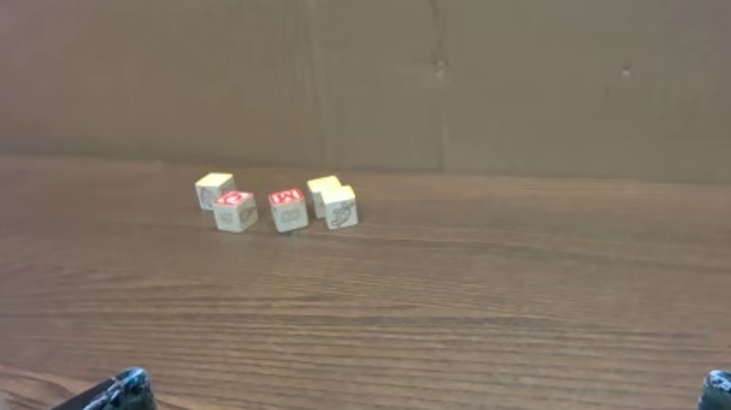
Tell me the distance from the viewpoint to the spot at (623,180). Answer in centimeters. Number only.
57.7
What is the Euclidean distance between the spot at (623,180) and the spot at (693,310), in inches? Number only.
9.0
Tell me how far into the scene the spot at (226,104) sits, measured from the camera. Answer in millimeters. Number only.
727
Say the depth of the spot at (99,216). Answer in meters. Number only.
0.646
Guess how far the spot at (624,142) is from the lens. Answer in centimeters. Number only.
56.2
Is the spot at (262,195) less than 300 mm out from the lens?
Nope
